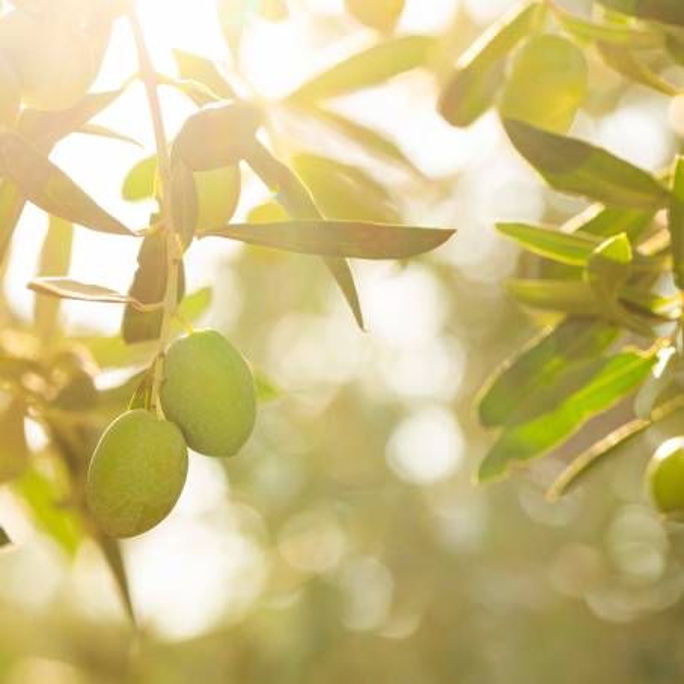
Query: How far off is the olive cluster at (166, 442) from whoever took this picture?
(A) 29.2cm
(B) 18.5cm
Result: (A)
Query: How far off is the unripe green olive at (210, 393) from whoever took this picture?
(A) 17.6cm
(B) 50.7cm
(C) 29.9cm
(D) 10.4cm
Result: (C)
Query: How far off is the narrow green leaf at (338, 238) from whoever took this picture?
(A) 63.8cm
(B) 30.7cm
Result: (B)
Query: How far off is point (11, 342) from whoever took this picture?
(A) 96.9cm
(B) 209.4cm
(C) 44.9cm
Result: (C)
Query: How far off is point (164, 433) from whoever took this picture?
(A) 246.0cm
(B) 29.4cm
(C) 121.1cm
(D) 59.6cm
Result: (B)
